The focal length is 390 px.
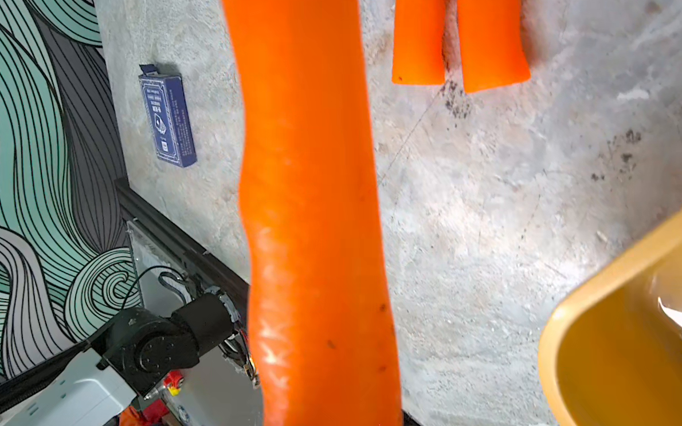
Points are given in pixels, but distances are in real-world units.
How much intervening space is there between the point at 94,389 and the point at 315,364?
0.41 m

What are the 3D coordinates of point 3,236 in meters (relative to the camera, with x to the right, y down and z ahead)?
(-0.497, 0.033, 0.554)

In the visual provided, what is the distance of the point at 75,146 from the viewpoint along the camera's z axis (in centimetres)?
58.3

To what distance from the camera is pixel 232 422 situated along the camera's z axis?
2.136 ft

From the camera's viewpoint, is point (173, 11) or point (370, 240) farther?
point (173, 11)

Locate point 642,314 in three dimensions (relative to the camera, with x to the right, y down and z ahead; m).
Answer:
(0.151, 0.048, 0.196)

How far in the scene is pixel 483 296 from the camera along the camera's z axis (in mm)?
262

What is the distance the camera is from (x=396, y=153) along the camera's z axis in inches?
10.68

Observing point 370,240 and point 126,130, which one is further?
point 126,130

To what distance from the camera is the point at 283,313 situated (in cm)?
6.8

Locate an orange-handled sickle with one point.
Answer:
(309,187)

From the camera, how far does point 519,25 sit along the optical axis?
19.4 centimetres

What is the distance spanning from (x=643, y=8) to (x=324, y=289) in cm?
19.1

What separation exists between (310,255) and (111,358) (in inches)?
15.81

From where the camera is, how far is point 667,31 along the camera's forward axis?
6.60 inches

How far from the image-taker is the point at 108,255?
691 millimetres

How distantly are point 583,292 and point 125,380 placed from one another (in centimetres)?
41.6

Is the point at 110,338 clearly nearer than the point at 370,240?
No
